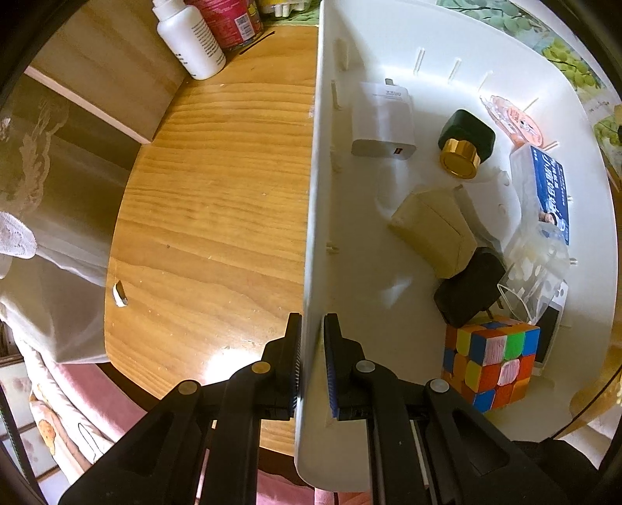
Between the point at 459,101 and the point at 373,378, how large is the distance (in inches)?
10.94

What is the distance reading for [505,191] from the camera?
17.2cm

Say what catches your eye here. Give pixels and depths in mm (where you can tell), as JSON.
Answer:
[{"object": "white plastic bin", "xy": [314, 202]}, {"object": "colour cube", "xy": [491, 359], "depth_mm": 126}, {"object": "red can", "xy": [229, 19]}, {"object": "beige box", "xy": [435, 229], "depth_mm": 172}, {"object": "white charger", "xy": [383, 120], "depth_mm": 173}, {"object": "gold cap", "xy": [464, 143], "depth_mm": 161}]

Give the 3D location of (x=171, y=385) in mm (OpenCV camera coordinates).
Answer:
(-167, 150, 221)

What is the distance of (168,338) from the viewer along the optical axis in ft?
0.733

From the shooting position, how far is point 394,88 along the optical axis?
0.566ft

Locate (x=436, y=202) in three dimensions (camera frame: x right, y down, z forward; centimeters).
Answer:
(10.1, -4.6, 17.1)

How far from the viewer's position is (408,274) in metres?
0.193

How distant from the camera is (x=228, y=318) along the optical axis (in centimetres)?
21.6

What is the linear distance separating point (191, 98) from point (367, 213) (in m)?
0.266

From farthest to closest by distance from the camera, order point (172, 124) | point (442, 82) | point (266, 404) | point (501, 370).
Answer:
point (172, 124)
point (442, 82)
point (501, 370)
point (266, 404)

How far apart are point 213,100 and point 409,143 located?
230mm

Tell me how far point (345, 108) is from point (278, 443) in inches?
14.22

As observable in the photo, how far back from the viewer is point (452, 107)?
182 mm

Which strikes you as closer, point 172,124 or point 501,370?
point 501,370

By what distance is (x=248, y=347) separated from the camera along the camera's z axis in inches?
8.41

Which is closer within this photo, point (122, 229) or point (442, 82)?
point (442, 82)

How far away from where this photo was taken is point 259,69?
0.223 meters
